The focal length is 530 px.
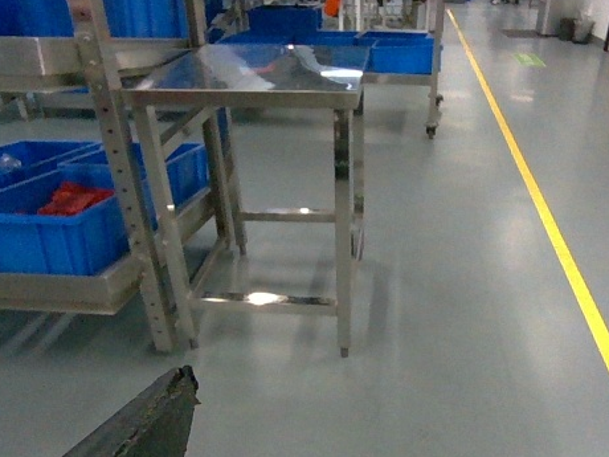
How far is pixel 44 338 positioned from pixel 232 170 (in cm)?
82.4

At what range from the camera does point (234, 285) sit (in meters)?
1.955

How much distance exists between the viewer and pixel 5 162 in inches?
79.72

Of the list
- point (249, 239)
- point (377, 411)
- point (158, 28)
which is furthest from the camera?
point (249, 239)

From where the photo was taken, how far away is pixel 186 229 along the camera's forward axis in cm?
182.6

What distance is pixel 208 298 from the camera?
1.535 meters

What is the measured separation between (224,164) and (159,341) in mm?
689

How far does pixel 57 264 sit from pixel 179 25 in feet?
2.940

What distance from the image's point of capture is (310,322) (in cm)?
172.8

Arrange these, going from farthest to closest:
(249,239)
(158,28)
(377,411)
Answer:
(249,239) → (158,28) → (377,411)

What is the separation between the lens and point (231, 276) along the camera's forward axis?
6.610 ft

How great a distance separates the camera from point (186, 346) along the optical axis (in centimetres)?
165.4

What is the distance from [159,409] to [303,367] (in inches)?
58.96

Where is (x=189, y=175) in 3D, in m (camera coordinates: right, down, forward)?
(-0.420, -0.193, 2.033)

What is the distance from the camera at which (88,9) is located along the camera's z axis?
115.5 cm

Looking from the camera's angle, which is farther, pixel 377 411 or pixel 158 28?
pixel 158 28

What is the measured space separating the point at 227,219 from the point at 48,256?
807 mm

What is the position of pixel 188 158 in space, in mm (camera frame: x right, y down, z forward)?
(-420, -253, 2012)

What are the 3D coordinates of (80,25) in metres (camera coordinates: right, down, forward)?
(-0.459, -0.416, 1.169)

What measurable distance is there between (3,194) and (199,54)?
2.193 ft

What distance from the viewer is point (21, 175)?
1.825m
